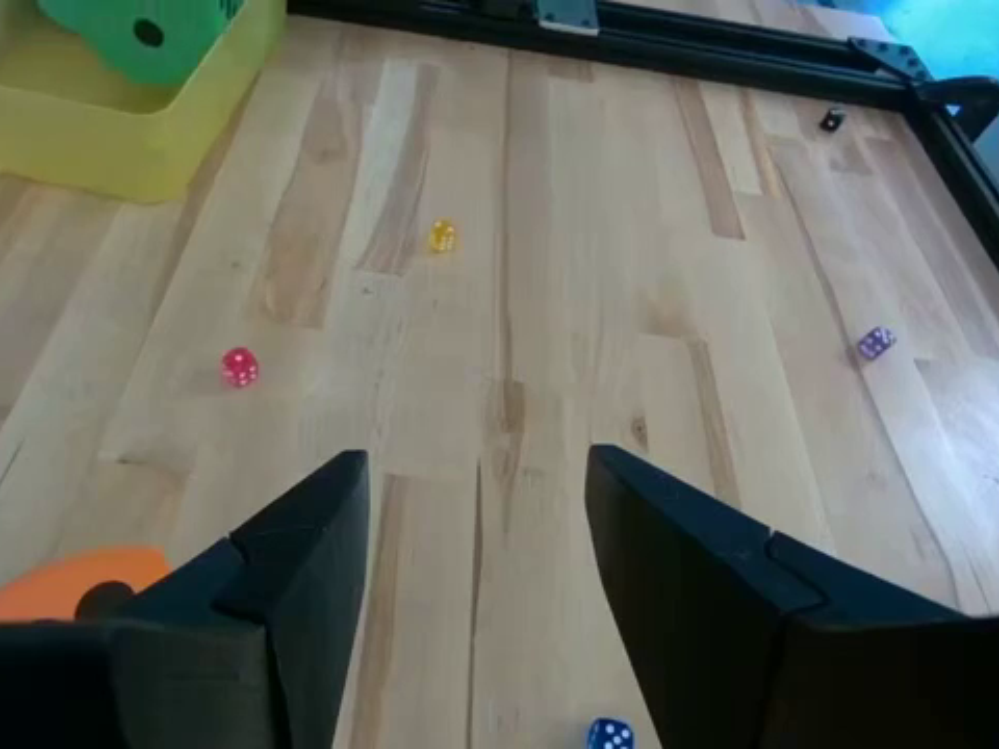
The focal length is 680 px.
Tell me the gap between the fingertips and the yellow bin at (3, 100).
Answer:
Roughly 379 mm
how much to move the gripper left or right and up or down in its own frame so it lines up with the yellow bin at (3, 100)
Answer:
237 mm to the left; 66 mm up
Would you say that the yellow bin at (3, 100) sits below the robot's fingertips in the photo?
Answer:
No
